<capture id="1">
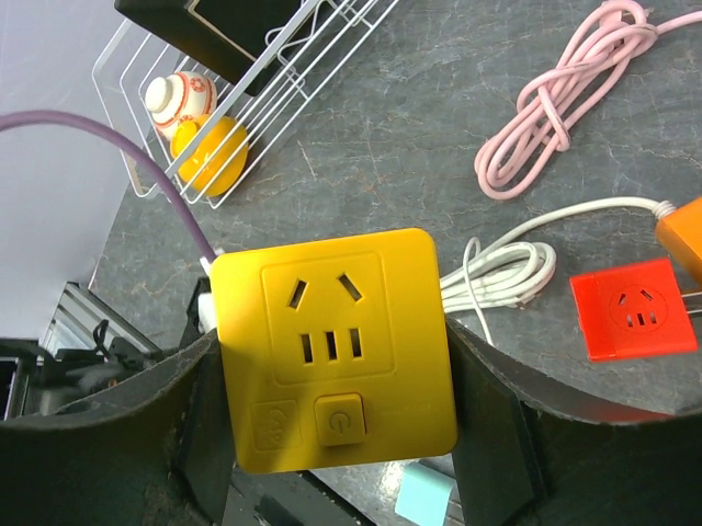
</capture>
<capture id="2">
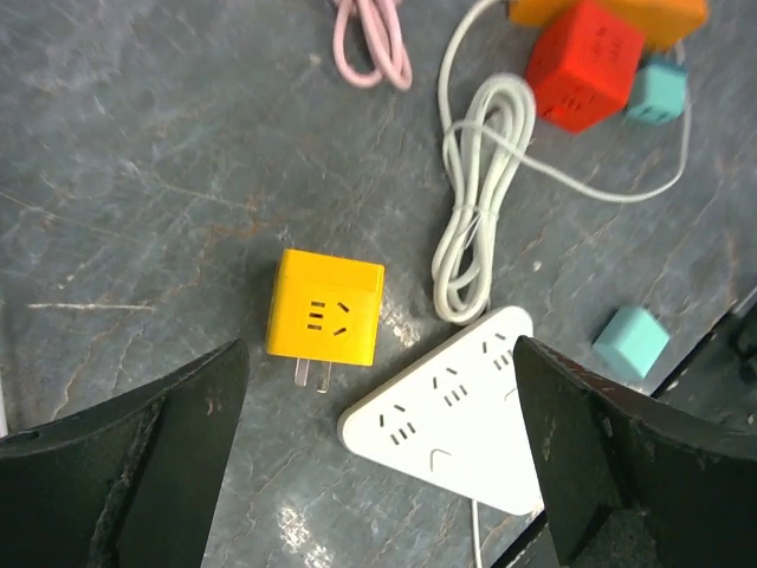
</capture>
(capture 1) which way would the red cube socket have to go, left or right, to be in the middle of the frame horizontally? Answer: left
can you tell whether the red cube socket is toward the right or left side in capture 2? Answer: right
